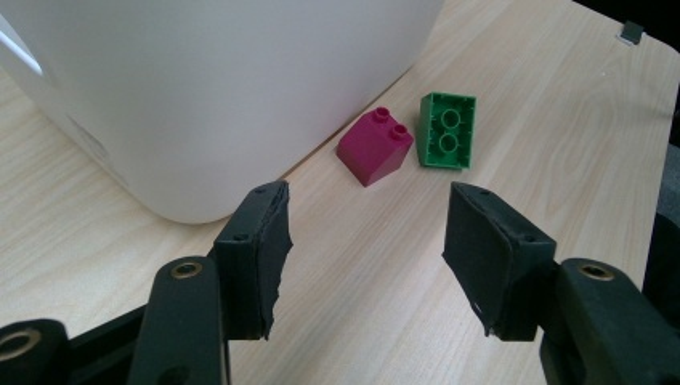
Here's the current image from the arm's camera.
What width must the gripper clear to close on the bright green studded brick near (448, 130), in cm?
3.5 centimetres
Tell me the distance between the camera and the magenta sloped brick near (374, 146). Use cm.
20.9 centimetres
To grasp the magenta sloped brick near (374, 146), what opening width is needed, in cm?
4.1 centimetres
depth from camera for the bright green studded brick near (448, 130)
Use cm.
23.2 centimetres
